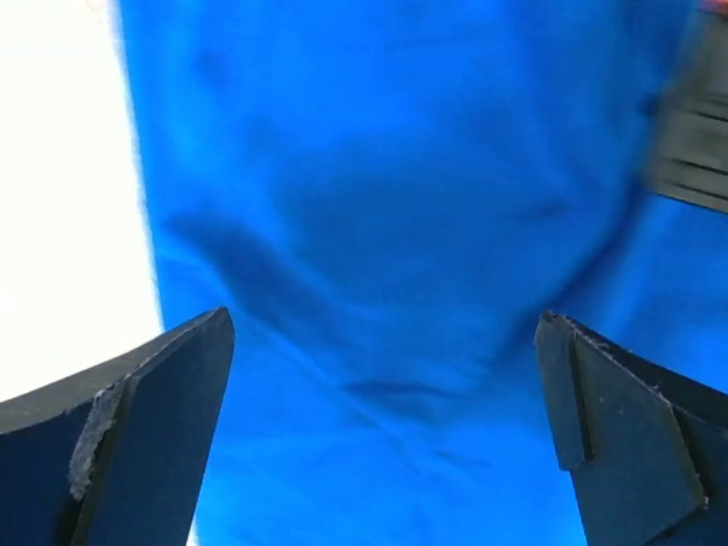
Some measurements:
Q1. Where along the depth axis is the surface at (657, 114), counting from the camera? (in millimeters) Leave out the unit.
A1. 149

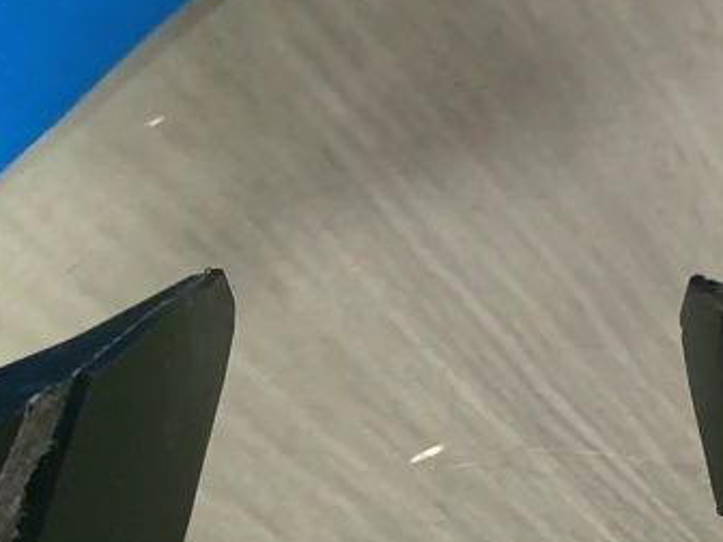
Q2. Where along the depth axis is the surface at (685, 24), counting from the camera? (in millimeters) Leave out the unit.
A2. 174

